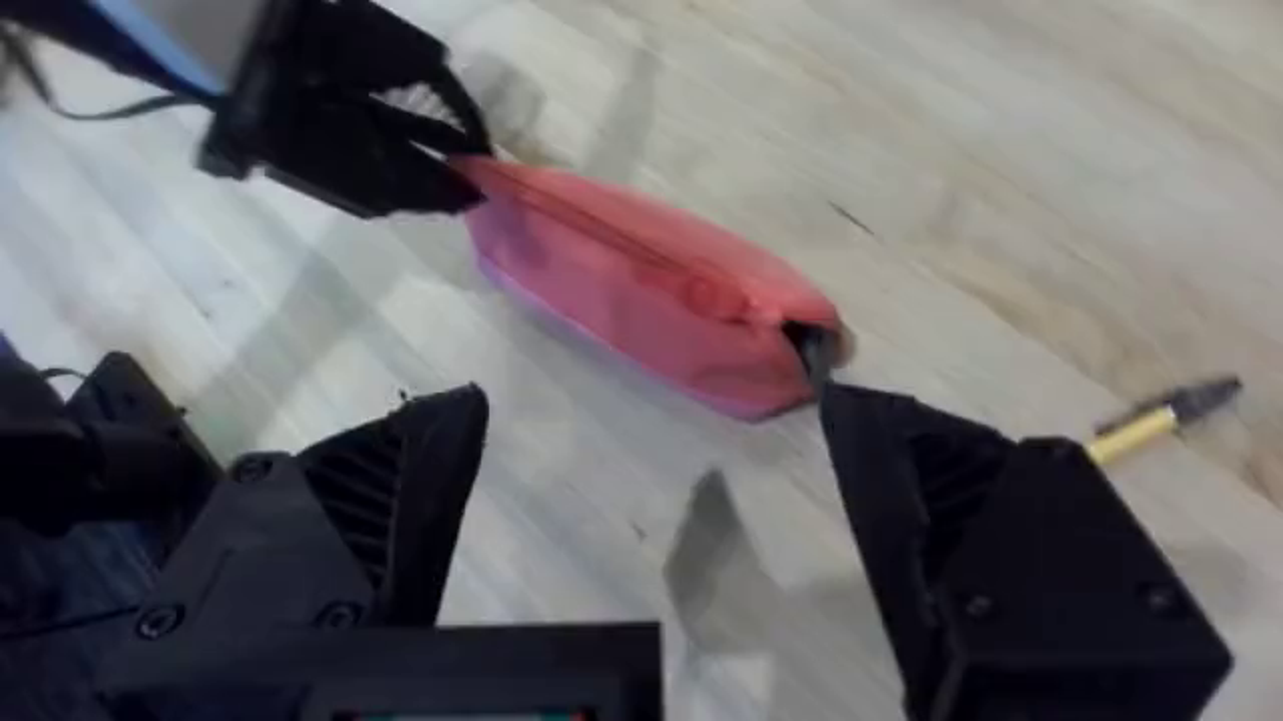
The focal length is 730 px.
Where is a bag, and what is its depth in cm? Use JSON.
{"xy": [648, 277], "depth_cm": 34.3}
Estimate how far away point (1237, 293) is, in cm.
35.1
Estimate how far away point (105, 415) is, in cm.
51.1
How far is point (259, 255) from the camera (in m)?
0.523
